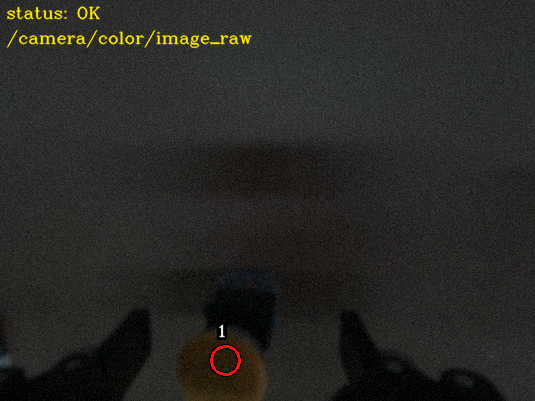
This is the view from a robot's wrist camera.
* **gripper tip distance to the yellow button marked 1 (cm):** 3.8
